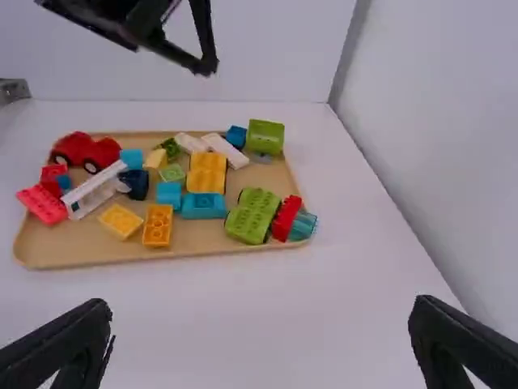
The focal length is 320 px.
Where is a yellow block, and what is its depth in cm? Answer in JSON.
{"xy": [117, 219], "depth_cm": 40.6}
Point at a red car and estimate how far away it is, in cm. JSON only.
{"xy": [76, 149], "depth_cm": 48.0}
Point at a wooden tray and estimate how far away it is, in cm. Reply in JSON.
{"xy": [70, 243], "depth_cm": 39.7}
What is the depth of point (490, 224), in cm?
39.9
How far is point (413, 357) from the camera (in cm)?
35.8
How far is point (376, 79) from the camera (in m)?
0.616
